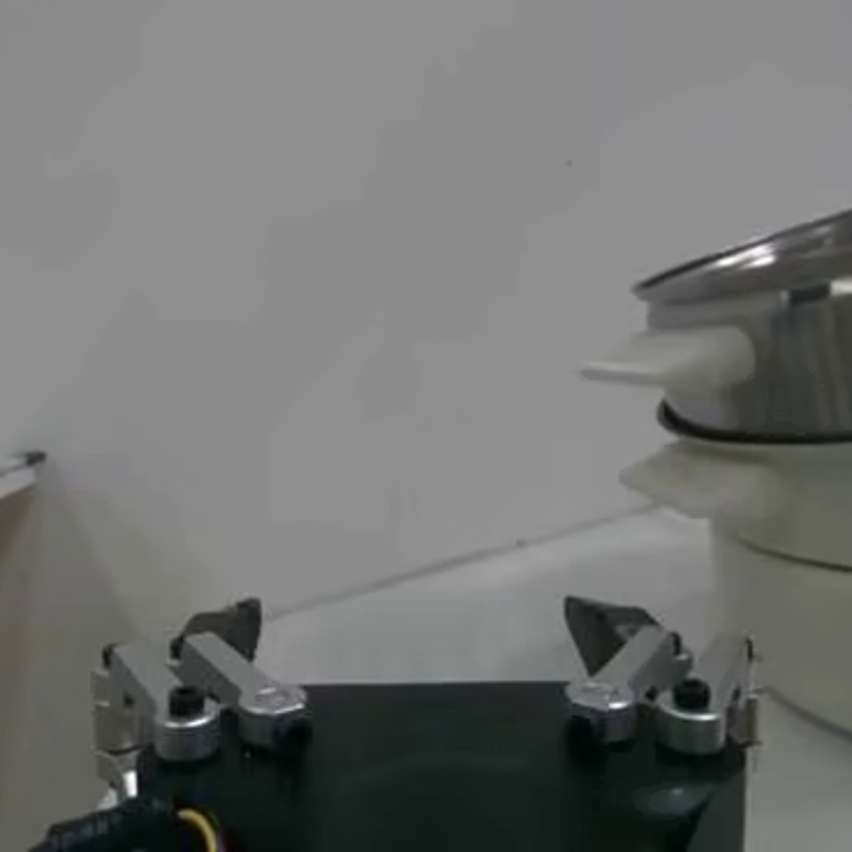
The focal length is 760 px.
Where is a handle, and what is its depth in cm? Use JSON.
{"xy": [695, 360], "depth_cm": 31.9}
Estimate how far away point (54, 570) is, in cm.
76.1
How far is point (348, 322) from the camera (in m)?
0.702
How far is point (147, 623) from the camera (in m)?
0.764
